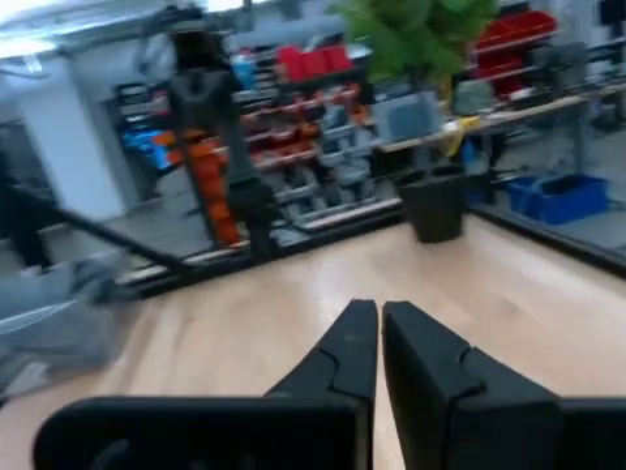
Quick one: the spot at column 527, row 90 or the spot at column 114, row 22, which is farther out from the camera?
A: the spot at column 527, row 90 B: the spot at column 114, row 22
B
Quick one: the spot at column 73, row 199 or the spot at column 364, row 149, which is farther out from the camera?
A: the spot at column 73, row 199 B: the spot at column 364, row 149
A
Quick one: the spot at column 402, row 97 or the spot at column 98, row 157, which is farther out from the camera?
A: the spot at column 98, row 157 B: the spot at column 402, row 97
A
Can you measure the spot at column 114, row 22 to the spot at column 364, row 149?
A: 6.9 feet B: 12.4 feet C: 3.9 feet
B
